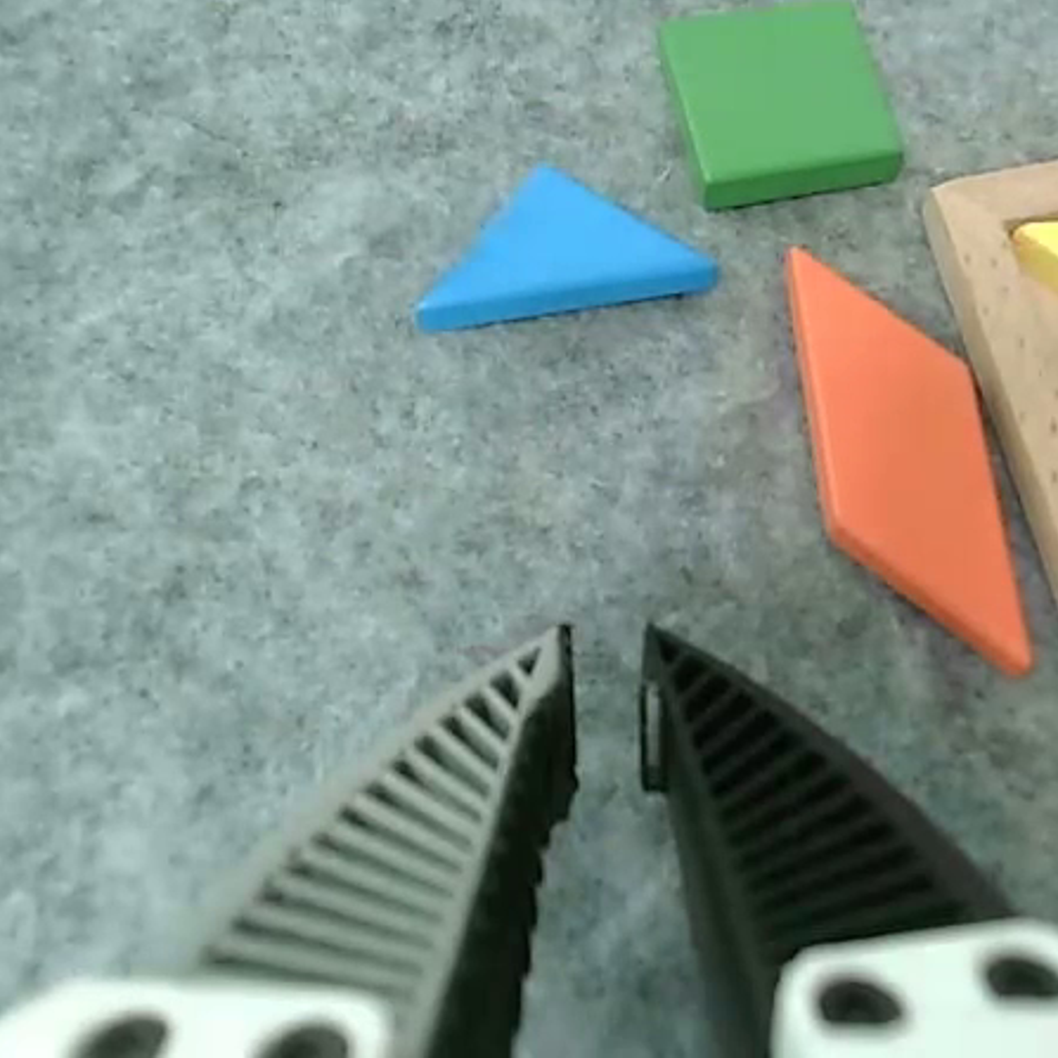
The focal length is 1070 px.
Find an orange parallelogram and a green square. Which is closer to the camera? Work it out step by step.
Orange parallelogram: at (900, 453), depth ≈ 15.4 cm
Green square: at (777, 98), depth ≈ 17.5 cm
Depths: 15.4 < 17.5
Closer to the camera: orange parallelogram
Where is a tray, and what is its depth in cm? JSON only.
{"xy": [1054, 467], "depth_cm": 15.4}
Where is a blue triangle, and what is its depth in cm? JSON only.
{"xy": [559, 254], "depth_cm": 16.4}
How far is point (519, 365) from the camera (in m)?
0.16
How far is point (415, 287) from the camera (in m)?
0.17
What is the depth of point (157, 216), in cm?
17.0
